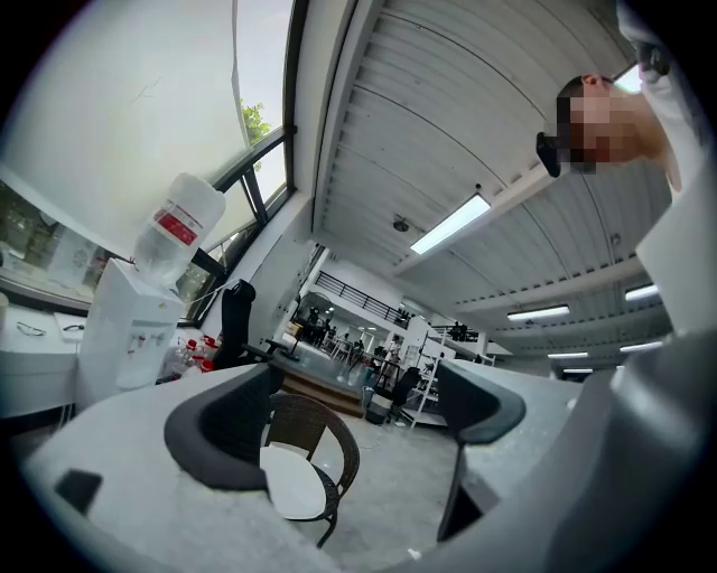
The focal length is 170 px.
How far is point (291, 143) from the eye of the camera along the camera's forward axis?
147.9 cm

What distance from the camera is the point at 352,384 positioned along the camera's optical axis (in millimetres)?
3397

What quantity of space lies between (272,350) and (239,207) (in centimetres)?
149.9

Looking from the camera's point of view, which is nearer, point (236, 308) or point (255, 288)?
point (236, 308)

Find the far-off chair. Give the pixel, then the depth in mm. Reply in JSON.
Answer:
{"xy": [340, 435], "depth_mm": 686}

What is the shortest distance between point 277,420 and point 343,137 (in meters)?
2.506

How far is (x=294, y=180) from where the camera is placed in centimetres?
205.5

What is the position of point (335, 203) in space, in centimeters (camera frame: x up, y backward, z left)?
(130.9, -264.0, 38.7)

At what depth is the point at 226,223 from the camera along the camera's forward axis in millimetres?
1376

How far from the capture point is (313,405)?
0.766 meters

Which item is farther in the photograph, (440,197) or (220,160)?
(440,197)

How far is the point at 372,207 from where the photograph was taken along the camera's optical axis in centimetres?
242.6

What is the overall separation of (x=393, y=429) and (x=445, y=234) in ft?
9.895

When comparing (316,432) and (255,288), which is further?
(255,288)

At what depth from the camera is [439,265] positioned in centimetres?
295.2

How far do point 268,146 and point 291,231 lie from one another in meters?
1.220

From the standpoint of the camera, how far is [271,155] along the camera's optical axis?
1.400m

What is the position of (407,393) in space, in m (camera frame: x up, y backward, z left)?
(-2.081, -2.735, -0.898)
